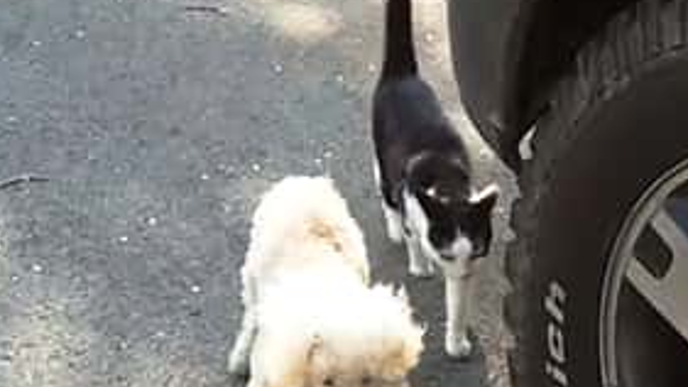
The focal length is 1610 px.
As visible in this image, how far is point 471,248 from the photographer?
3.23m

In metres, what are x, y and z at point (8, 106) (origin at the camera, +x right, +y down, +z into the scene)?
(-0.90, -0.23, 4.27)

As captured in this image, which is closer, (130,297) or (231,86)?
(130,297)

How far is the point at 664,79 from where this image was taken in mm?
2192

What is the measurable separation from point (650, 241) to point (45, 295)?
1669 mm

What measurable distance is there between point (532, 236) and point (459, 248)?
760mm

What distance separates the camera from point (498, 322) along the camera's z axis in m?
3.49

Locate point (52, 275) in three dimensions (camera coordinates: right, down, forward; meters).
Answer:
(-0.65, 0.18, 3.60)

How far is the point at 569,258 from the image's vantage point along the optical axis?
7.91ft

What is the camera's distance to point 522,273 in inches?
99.3

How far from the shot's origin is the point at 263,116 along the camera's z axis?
13.7 feet

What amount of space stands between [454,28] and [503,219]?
1.21m

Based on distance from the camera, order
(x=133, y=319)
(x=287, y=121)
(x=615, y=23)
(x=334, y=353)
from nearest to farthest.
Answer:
1. (x=615, y=23)
2. (x=334, y=353)
3. (x=133, y=319)
4. (x=287, y=121)

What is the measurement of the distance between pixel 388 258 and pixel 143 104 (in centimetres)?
91

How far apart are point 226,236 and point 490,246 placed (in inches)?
24.8

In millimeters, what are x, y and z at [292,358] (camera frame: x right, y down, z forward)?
(-93, 299, 2912)

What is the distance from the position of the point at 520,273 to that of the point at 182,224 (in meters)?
1.39

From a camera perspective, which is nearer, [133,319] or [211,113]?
[133,319]

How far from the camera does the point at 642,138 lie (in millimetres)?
2238

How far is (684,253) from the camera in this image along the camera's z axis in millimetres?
2220

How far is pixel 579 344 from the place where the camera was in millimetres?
2438

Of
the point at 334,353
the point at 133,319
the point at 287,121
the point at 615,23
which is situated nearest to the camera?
the point at 615,23
